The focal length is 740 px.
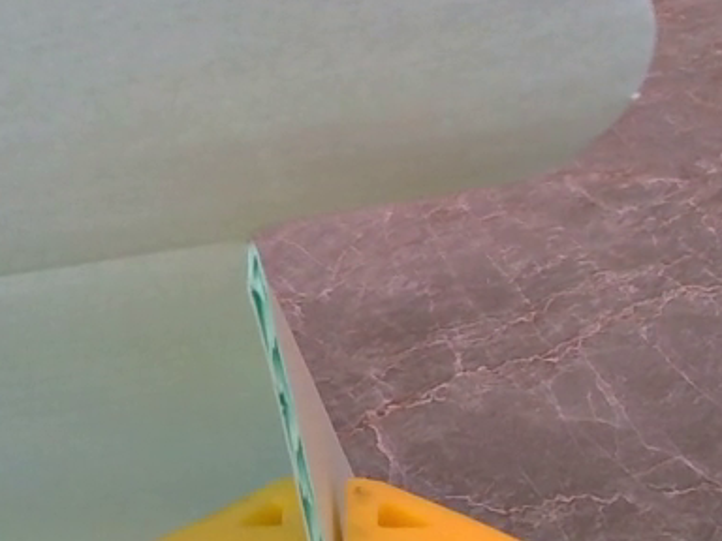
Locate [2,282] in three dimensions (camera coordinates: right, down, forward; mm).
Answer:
(-36, 1, 72)

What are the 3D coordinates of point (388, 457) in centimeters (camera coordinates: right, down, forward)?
(0.8, 5.4, 21.7)

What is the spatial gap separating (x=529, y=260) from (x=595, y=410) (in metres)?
0.070

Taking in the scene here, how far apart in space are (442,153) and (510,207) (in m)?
0.243

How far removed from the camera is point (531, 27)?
0.174ft

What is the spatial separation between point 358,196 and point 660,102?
321 mm

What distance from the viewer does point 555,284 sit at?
26.3 centimetres

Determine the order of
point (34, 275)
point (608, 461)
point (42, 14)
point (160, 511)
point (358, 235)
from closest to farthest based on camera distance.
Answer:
point (42, 14) → point (34, 275) → point (160, 511) → point (608, 461) → point (358, 235)

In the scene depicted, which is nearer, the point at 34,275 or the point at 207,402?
the point at 34,275

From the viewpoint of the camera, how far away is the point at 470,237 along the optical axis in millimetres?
287

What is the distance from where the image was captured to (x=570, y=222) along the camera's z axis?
0.287m

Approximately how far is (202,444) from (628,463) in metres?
0.146

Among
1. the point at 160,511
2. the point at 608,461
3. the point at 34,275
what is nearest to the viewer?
the point at 34,275

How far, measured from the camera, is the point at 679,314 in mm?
245

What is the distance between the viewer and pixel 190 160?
0.196ft

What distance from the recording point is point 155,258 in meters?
0.071

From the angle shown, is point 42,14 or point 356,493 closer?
point 42,14

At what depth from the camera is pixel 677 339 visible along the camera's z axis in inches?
9.34

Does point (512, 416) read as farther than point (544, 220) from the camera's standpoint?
No

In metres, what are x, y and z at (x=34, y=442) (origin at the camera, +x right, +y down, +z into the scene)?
(-0.044, 0.023, 0.099)

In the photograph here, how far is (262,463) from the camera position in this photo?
105mm

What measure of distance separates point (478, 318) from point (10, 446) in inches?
7.06

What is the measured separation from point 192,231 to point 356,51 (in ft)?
0.080
